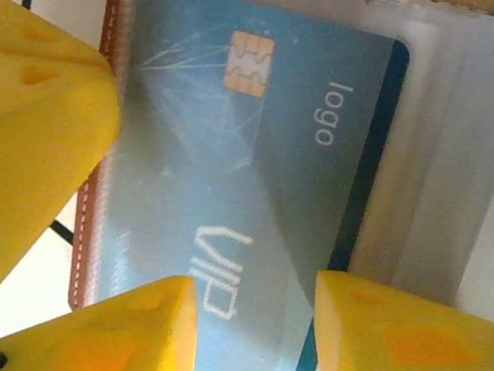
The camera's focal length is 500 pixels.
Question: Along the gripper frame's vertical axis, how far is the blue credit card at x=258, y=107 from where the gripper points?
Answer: 32mm up

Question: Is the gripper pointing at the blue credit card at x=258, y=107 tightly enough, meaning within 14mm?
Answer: no

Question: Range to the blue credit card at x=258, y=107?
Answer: about 93mm

